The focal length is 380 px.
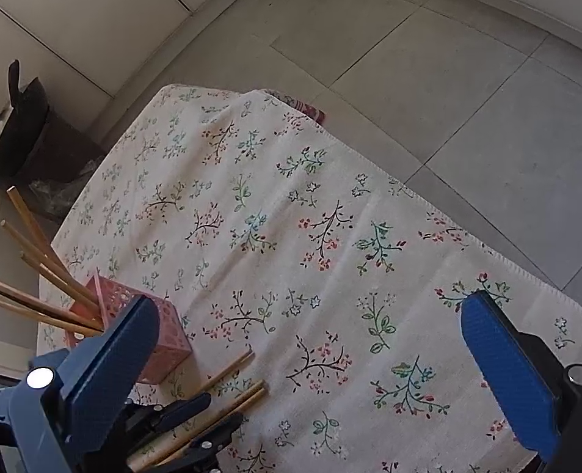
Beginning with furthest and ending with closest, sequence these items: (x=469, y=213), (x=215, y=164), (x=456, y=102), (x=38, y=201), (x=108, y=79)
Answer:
(x=108, y=79)
(x=38, y=201)
(x=456, y=102)
(x=469, y=213)
(x=215, y=164)

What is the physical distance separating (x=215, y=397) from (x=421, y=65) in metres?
0.662

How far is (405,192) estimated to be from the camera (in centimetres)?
30.5

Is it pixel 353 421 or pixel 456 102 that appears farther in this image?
pixel 456 102

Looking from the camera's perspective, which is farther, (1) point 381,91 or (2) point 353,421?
(1) point 381,91

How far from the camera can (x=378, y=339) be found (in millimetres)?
268

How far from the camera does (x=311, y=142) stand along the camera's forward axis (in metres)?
0.361

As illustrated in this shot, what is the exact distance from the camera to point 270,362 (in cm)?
30.7

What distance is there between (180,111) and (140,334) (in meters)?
0.479

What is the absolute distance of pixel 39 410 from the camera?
0.059m

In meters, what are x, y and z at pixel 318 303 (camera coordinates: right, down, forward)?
(0.022, 0.055, 0.303)

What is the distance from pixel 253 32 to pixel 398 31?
0.491m

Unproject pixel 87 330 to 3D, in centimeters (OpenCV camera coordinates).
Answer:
(-20.1, 9.8, 32.6)

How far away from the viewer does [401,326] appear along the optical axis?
0.855 ft

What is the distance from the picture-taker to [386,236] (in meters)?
0.287

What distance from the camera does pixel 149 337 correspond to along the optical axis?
0.103 m

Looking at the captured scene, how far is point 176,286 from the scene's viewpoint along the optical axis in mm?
401

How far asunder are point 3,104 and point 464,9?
4.565 ft

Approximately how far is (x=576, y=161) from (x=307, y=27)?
73.8 centimetres

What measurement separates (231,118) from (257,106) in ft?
0.129

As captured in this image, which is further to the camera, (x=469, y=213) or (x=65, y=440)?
(x=469, y=213)

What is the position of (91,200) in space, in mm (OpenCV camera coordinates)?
(-335, -51, 565)

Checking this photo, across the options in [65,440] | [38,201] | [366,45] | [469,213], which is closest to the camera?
[65,440]
